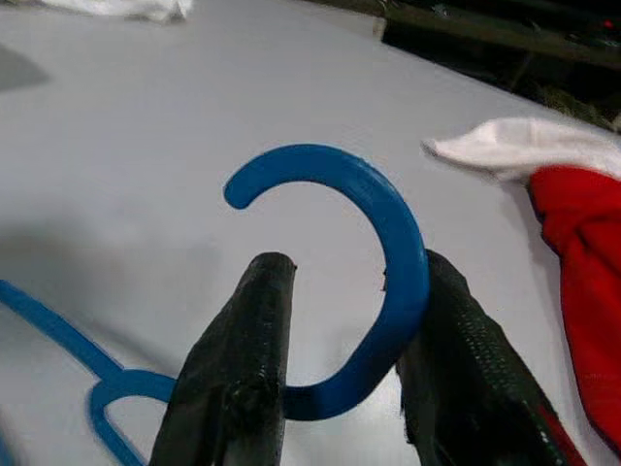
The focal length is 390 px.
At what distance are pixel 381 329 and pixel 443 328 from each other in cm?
1.1

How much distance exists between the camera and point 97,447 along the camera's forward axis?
15.5 centimetres

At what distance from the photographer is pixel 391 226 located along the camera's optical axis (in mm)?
72

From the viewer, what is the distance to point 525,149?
0.408 meters

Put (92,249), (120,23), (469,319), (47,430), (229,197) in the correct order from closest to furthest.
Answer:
(469,319) < (229,197) < (47,430) < (92,249) < (120,23)

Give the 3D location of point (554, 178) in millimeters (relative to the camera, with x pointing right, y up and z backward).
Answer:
(219, 45, -350)

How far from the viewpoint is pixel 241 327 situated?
69 mm

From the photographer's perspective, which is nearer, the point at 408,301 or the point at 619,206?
the point at 408,301

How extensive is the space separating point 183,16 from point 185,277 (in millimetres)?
446

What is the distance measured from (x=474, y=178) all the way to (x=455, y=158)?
1.08 inches

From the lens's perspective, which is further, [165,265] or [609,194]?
[609,194]

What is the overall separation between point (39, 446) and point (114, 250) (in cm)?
10.3

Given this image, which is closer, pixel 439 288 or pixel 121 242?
pixel 439 288

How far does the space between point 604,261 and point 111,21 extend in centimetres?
56.4

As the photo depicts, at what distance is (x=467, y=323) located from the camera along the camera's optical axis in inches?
2.63

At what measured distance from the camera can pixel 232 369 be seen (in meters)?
0.062

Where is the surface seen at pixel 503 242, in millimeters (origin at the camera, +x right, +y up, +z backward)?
(159, -12, -324)

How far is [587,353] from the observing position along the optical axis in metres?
0.237

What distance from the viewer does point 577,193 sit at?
1.059ft

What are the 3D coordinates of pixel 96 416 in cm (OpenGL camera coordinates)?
(-8.7, -7.7, -16.1)

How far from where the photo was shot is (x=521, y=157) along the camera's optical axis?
1.292 ft

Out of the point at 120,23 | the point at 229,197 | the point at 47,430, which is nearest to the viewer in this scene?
the point at 229,197

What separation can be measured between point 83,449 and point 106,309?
0.213ft
